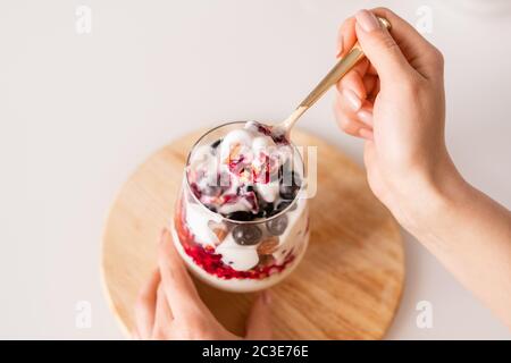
To fit around the glass rim, the fingers should spread 6.9 centimetres.
The width across the clear glass cup works out to 8.3 centimetres.
From the image, the width of the layered dessert in glass is estimated at 8.0 centimetres.
The scene depth at the round wooden board near (320,280) is 66.0 centimetres.
Based on the photo, the length of the round wooden board near (320,280) is estimated at 21.0 centimetres.
